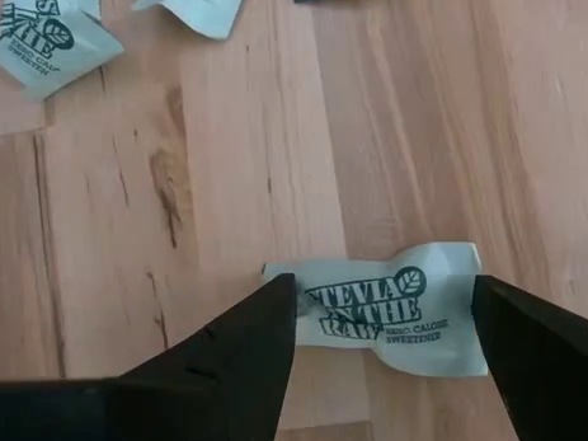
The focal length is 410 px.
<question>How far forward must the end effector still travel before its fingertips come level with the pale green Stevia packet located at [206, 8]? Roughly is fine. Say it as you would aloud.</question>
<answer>five centimetres</answer>
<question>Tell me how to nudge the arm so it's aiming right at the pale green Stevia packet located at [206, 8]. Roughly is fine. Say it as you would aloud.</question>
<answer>left six centimetres and up seven centimetres</answer>
